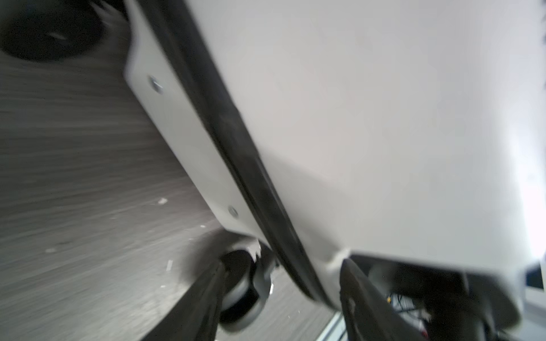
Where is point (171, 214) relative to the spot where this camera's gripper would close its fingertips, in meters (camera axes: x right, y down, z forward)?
(-0.104, -0.005, 0.093)

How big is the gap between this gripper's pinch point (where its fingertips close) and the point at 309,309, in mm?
274

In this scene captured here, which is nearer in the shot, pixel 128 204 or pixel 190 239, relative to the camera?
pixel 128 204

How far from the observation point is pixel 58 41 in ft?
0.478

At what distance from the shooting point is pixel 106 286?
5.93 inches

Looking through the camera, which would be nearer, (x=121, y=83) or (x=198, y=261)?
(x=121, y=83)

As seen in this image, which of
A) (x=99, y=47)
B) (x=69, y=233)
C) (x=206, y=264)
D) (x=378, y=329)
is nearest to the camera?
(x=378, y=329)

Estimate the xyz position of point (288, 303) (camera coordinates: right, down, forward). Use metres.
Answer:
(0.016, 0.190, 0.278)

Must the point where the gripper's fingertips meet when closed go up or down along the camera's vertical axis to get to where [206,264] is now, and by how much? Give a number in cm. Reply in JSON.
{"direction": "down", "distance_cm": 5.0}

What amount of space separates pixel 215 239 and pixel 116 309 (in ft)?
0.299

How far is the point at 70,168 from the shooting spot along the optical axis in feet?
0.472

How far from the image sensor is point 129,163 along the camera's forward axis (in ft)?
0.552

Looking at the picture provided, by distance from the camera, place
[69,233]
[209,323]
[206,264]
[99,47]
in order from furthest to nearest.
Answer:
[206,264] → [99,47] → [69,233] → [209,323]

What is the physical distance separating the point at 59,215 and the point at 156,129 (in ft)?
0.298

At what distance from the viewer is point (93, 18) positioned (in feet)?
0.526

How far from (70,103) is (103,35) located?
0.063 meters

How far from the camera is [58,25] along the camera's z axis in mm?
146

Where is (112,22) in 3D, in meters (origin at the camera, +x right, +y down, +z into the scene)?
(-0.148, -0.117, 0.169)

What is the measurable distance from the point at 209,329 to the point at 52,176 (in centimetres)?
15.7

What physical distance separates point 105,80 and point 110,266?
5.69 inches

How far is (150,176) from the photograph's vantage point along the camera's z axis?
0.178 metres

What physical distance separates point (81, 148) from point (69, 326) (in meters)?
0.120

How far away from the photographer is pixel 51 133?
139 millimetres

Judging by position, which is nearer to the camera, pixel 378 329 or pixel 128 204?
pixel 378 329

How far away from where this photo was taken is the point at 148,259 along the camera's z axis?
0.171m

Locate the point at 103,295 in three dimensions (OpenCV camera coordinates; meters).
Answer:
(-0.137, 0.096, 0.149)

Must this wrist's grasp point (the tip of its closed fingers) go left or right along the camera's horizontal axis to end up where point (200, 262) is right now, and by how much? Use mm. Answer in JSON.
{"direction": "left", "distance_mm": 81}
